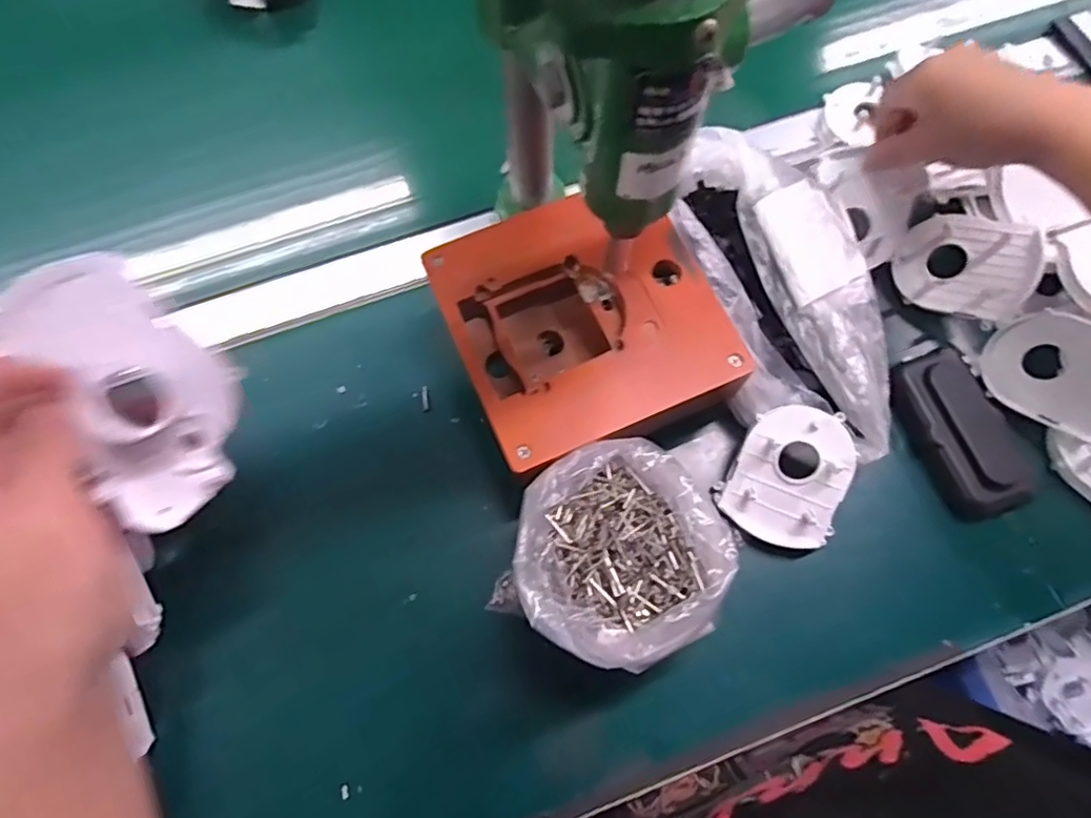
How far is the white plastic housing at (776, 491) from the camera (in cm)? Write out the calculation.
Endpoints: (826, 412), (761, 542)
Real span ≈ 8.9 cm
Span in pixels = √((826 - 761)² + (542 - 412)²) = 145 px
Focal length ≈ 630 px
Depth = focal length × real span / span in pixels = 630 × 8.9 / 145 = 38.7 cm
